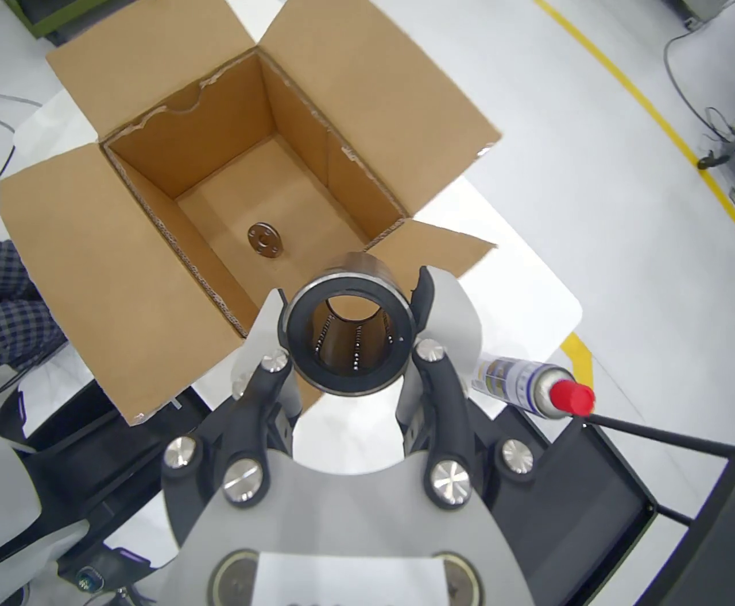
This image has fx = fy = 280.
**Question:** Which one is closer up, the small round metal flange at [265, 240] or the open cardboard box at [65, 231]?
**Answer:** The open cardboard box

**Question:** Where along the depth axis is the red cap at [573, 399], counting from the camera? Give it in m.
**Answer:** About 0.271 metres

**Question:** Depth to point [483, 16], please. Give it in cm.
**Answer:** About 140.9 centimetres

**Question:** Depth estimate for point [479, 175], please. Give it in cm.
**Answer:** About 122.0 centimetres

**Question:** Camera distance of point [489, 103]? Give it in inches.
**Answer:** About 51.0 inches

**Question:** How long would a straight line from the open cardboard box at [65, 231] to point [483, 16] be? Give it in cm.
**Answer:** About 216.0 centimetres

